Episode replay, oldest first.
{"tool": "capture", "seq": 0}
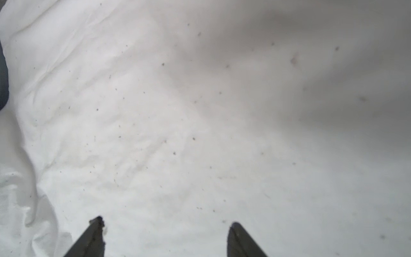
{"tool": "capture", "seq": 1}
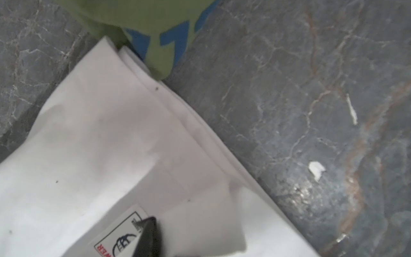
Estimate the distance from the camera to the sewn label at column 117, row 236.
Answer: 12.8 centimetres.
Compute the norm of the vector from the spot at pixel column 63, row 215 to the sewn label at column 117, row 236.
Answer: 3.5 centimetres.
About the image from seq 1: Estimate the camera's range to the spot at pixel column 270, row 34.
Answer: 11.5 centimetres.
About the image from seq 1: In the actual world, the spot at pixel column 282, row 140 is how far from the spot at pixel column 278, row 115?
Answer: 1.3 centimetres.
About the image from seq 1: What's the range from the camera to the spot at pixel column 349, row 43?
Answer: 11.7 centimetres.
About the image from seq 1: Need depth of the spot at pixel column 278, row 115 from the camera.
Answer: 12.4 centimetres.
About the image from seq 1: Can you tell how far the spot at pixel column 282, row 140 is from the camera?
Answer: 12.6 centimetres.
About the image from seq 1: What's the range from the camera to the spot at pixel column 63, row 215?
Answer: 12.2 centimetres.
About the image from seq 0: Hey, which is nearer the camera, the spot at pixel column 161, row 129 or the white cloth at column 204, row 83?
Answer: The white cloth at column 204, row 83.
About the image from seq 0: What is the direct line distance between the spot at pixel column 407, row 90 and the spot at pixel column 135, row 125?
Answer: 17.8 centimetres.
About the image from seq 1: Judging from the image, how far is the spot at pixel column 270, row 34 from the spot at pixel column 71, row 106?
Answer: 11.6 centimetres.
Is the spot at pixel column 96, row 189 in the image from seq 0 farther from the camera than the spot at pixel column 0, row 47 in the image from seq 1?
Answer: Yes.
